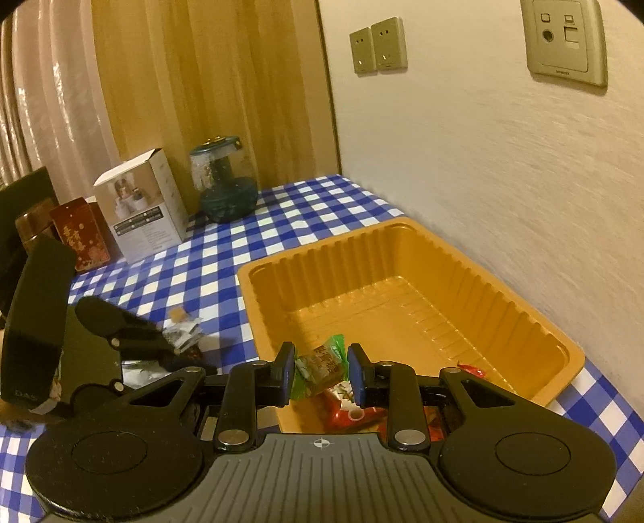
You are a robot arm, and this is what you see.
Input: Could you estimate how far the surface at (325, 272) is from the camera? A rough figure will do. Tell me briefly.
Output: Somewhere near 35cm.
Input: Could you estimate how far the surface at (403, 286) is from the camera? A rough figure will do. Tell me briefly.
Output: Around 36cm.
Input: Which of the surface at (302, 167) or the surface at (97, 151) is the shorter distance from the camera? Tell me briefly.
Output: Closer: the surface at (302, 167)
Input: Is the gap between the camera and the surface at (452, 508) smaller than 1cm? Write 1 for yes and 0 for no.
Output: 0
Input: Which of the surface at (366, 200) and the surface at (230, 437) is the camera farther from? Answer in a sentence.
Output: That would be the surface at (366, 200).
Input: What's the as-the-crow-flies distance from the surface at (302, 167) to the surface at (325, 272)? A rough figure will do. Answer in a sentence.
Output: That's roughly 45cm.
